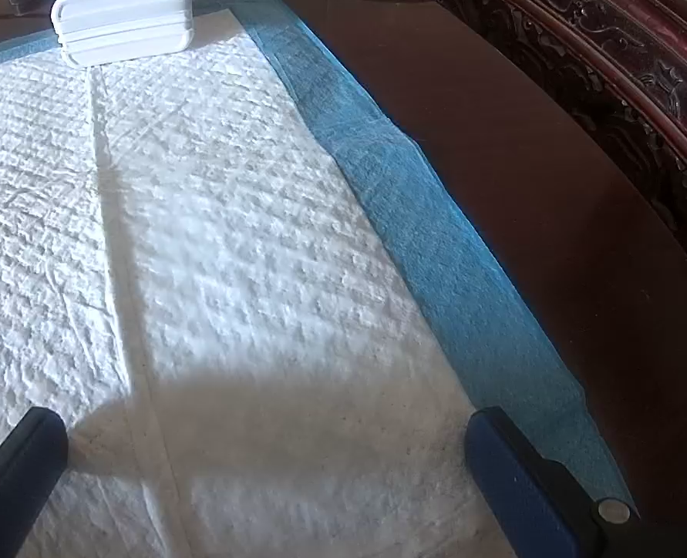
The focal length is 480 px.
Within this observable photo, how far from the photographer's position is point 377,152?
0.579ft

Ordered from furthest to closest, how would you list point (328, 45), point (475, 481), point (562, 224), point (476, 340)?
1. point (328, 45)
2. point (562, 224)
3. point (476, 340)
4. point (475, 481)

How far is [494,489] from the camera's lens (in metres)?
0.096

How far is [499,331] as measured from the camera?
0.452 ft

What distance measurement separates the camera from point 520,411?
12.3cm

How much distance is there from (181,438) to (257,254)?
0.060m

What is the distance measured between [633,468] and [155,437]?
137mm

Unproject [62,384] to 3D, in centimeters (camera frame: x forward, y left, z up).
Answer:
(10.8, 7.4, -2.9)

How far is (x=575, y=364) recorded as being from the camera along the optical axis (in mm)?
135

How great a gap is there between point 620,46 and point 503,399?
437mm

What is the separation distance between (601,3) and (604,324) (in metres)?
0.414

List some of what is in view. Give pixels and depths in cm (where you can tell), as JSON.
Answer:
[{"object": "dark red carved wooden cabinet", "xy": [655, 59]}, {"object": "dark wooden desk", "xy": [540, 183], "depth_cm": 18.3}]

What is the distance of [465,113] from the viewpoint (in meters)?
0.203

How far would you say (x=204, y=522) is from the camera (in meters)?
0.096

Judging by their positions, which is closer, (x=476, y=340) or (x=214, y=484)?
(x=214, y=484)

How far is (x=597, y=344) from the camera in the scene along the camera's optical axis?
0.460 feet

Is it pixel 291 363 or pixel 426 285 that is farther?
pixel 426 285

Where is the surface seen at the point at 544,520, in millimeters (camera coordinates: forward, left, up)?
(74, -39, -44)
